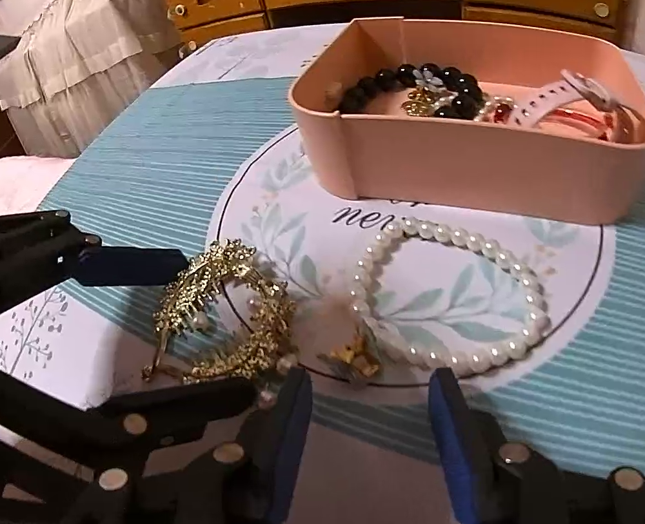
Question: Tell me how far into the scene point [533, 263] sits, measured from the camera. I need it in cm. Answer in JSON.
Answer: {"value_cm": 14.5}

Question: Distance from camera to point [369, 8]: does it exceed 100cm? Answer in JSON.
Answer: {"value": false}

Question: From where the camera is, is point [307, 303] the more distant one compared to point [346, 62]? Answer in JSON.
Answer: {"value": false}

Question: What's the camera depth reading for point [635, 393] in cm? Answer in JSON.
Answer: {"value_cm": 10.1}

